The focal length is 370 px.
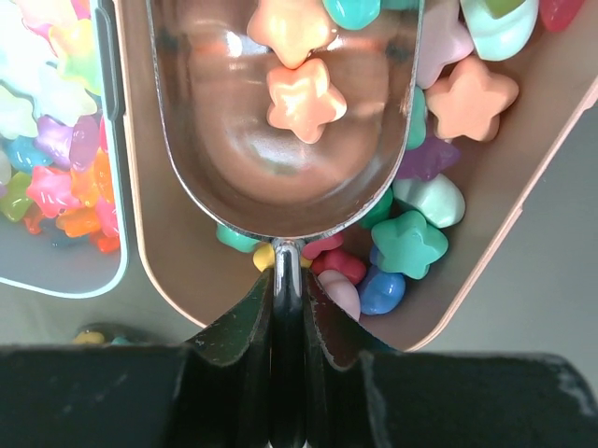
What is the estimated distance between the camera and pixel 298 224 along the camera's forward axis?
11.4cm

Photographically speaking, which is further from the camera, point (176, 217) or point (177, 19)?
point (176, 217)

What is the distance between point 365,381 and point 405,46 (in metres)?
0.09

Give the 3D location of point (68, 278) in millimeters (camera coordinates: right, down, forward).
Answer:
(-92, 21, 145)

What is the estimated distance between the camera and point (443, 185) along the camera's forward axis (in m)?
0.11

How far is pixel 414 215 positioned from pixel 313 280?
0.04m

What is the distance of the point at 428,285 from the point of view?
0.412 ft

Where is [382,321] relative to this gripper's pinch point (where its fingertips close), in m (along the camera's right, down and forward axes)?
(0.035, 0.016, -0.011)

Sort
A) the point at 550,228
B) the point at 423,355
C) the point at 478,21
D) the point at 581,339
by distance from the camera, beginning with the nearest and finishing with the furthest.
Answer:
the point at 423,355 → the point at 478,21 → the point at 550,228 → the point at 581,339

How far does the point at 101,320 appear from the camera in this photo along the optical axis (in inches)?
8.94

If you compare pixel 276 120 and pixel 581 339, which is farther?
pixel 581 339

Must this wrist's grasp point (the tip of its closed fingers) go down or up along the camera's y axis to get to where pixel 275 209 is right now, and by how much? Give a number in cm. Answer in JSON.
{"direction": "up", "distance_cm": 2.6}

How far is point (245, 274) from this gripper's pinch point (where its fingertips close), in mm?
19

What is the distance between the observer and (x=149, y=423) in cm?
3.0

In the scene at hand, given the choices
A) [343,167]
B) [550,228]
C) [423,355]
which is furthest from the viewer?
[550,228]

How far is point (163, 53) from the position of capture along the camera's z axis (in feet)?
0.30

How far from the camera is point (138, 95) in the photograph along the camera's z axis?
3.68 inches

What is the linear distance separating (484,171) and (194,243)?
103mm

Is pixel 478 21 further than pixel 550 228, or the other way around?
pixel 550 228

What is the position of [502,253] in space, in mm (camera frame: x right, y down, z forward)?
(84, 11, 150)

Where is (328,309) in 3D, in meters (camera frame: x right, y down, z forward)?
(0.008, 0.023, 0.100)

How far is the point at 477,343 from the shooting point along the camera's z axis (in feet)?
0.60

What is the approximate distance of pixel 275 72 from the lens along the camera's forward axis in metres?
0.10

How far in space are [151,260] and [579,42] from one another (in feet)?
0.43

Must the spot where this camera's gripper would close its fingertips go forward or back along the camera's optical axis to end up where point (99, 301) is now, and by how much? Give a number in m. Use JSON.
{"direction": "forward", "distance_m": 0.067}
